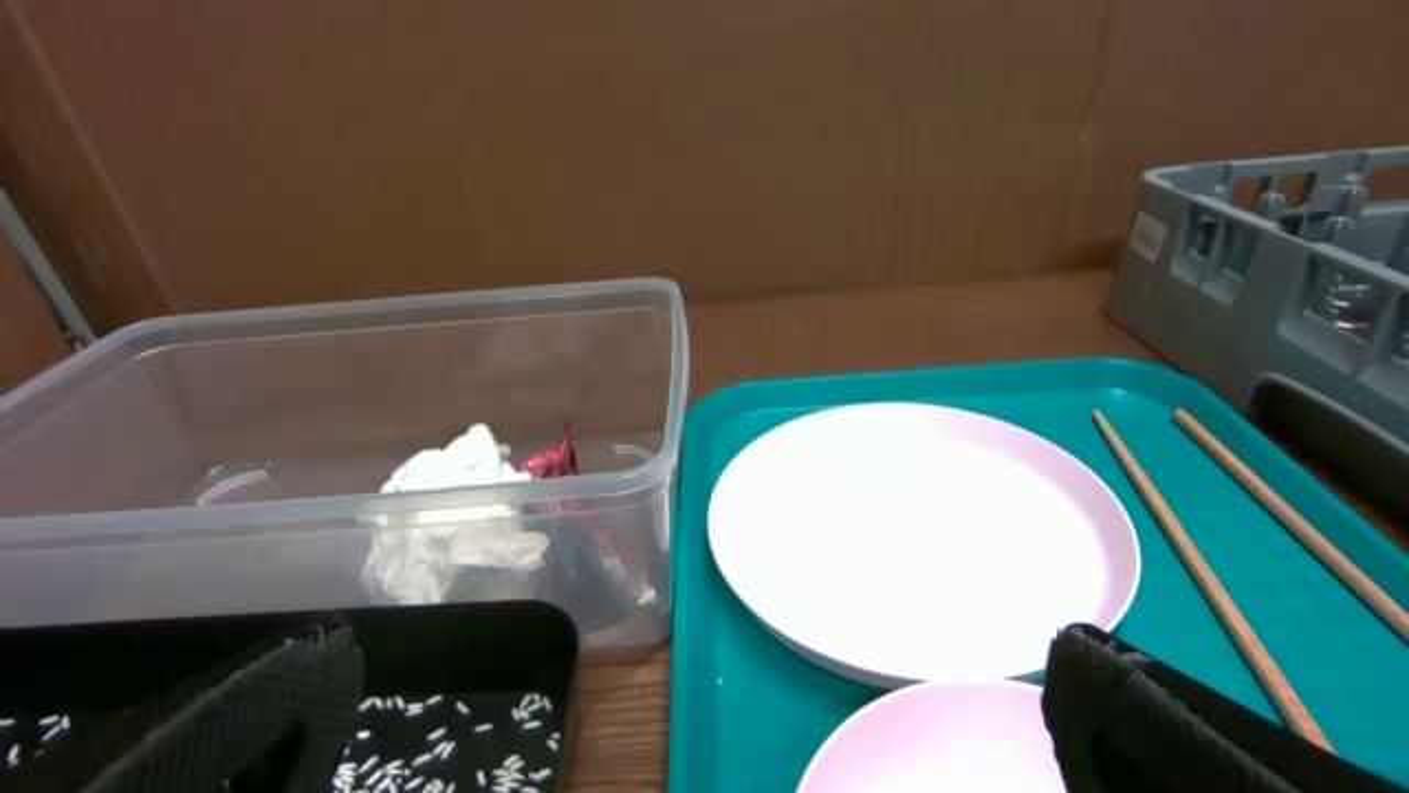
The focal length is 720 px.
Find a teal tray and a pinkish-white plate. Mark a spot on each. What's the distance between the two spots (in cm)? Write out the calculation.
Teal tray: at (760, 703), depth ≈ 27.4 cm
Pinkish-white plate: at (921, 538), depth ≈ 33.9 cm
Gap in the image plane ≈ 9.6 cm
Depth gap = 33.9 - 27.4 = 6.5 cm
Distance = √(gap in the image plane² + depth gap²) = √(9.6² + 6.5²) = 11.6 cm
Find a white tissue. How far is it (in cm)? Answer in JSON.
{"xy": [432, 540], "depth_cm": 25.2}
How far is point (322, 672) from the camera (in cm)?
8.6
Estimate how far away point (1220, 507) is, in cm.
34.5
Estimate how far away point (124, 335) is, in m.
0.39
